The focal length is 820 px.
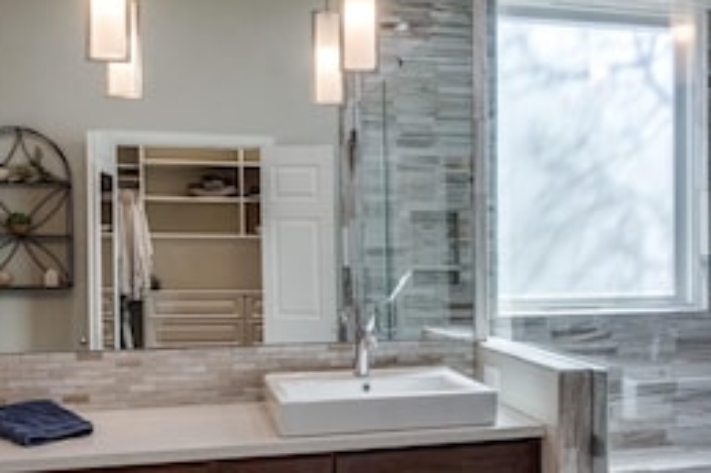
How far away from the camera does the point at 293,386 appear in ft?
7.90

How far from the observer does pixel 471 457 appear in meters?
2.16

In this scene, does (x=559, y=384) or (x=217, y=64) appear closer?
(x=559, y=384)

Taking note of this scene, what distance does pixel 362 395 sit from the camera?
7.65 ft

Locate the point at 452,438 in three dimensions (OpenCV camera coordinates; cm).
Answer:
(26, 54, 214)

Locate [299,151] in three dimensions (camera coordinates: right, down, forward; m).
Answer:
(-0.17, -0.27, 2.64)

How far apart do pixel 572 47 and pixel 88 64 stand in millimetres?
1627

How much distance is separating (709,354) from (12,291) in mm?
2269

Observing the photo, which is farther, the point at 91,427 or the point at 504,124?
the point at 504,124

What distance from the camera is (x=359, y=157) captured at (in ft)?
8.82

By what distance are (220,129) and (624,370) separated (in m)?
1.52

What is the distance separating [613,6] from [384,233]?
117 centimetres

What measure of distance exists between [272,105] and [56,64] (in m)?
0.65

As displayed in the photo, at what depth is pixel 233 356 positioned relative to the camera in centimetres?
261

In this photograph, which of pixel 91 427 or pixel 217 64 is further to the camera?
pixel 217 64

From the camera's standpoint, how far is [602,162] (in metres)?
2.88

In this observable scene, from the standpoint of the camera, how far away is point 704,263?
2.77 meters

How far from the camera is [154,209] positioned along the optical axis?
2551 mm

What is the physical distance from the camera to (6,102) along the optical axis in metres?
2.49

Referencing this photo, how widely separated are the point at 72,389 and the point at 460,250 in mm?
1317

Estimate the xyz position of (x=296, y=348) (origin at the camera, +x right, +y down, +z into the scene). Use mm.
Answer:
(-184, 364, 2645)
